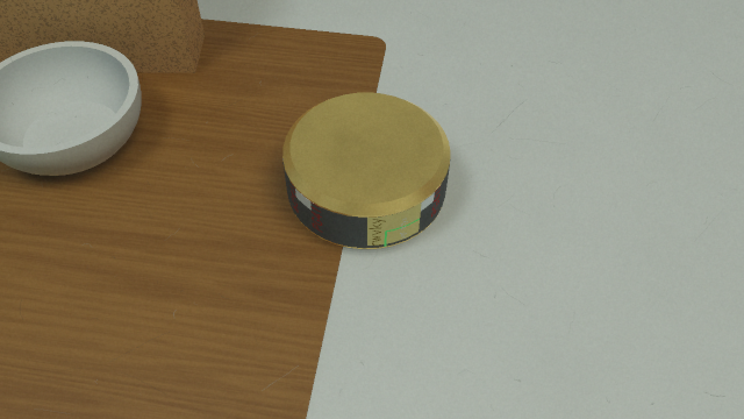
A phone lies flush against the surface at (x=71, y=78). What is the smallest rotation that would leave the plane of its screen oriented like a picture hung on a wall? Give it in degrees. 29°
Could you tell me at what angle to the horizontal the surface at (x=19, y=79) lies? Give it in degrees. 77°
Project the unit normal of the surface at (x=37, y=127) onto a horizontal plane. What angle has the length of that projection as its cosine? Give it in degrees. 89°
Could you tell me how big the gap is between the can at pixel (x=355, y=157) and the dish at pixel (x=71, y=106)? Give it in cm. 8.6 centimetres
